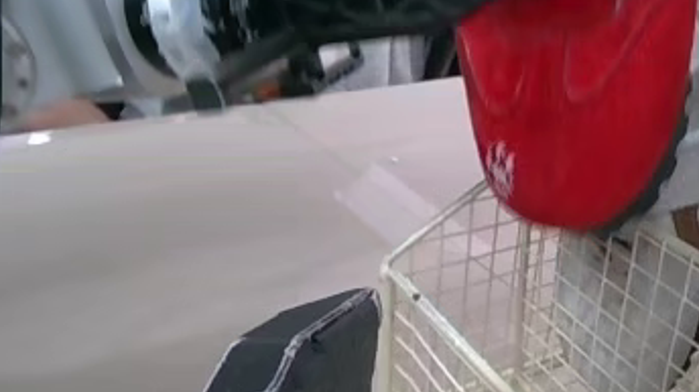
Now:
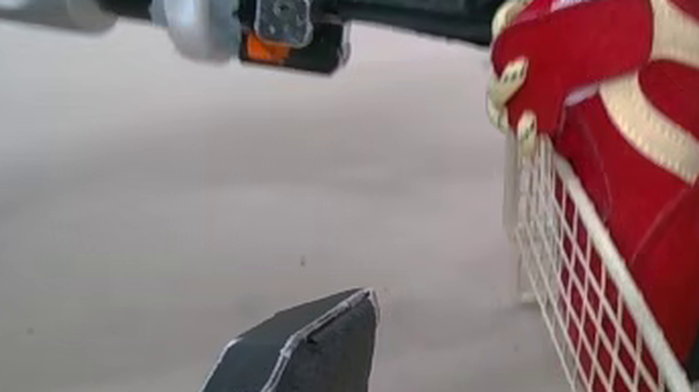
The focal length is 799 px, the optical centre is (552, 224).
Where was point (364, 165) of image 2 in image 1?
[215, 296]
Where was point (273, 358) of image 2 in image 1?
on the gripper
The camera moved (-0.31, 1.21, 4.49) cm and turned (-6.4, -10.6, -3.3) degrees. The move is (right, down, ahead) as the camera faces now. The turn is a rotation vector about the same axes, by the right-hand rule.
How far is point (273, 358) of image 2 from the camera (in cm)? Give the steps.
In image 1: it moves with the camera, so can't triangulate
Depth ~ 7.5 cm
